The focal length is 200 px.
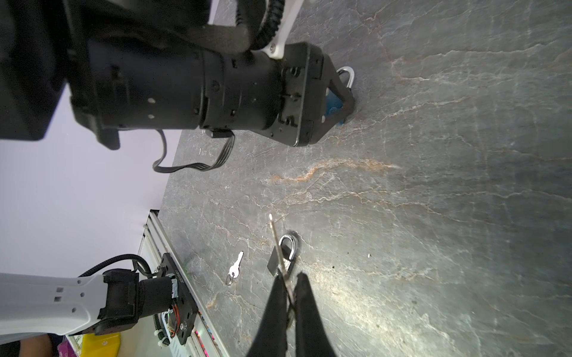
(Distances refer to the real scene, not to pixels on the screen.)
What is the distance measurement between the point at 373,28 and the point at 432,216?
19.9 cm

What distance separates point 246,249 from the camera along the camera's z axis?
30.6 centimetres

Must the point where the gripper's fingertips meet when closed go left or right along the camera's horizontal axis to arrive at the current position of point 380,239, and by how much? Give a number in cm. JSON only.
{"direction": "right", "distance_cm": 8.5}

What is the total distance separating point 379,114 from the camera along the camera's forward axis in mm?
205

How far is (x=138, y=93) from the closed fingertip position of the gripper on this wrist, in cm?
11.3

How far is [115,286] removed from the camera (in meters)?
0.328

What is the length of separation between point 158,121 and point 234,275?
0.879 ft

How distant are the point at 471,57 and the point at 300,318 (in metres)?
0.219

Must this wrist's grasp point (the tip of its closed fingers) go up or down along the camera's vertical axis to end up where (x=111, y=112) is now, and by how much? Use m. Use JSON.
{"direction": "up", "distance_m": 0.077}

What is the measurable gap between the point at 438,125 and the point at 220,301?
0.370 metres

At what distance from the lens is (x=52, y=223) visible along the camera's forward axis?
51.6 centimetres

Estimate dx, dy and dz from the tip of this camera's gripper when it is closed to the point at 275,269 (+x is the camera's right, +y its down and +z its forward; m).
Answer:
(-0.016, 0.062, 0.151)

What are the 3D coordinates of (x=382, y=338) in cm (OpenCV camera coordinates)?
(7.9, 13.2, 17.0)

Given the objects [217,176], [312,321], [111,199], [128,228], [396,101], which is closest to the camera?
[312,321]

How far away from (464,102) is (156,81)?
0.710 ft

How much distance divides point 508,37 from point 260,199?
29.3 centimetres

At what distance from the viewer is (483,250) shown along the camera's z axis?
0.457 ft

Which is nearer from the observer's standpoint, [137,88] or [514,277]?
[137,88]

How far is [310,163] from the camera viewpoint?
25.3cm

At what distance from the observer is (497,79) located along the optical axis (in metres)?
0.150

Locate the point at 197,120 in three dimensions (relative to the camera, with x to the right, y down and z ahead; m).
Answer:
(-0.056, -0.030, 0.123)

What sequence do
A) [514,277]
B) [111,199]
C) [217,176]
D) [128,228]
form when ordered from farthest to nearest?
[128,228], [111,199], [217,176], [514,277]

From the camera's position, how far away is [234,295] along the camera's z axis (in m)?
0.306

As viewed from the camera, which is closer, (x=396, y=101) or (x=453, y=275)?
(x=453, y=275)

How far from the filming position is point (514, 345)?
0.123m

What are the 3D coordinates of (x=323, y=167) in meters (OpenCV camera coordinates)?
(0.041, -0.004, 0.239)

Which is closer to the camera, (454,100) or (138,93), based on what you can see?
(138,93)
